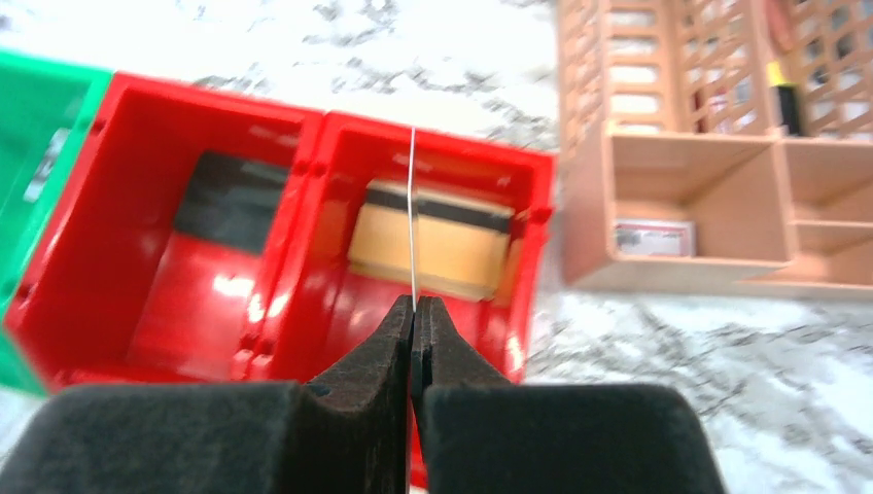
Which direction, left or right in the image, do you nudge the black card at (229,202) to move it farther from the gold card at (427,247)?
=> Left
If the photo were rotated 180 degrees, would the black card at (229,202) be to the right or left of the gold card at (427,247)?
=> Right
